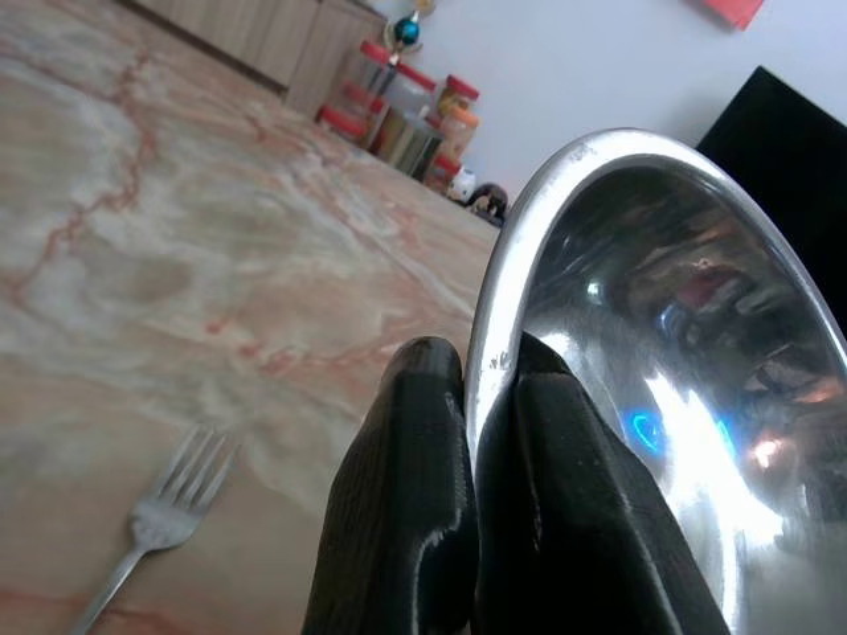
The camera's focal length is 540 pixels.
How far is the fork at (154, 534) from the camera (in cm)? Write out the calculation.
Real size ≈ 1.9 cm
Endpoints: (129, 517), (173, 547)
Apparent size = √((173 - 129)² + (547 - 517)²) = 53 px
Depth = focal length × real size / apparent size = 540 × 1.9 / 53 = 19.4 cm
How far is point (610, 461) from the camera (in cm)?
6.5
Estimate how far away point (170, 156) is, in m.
0.455
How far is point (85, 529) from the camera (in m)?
0.178
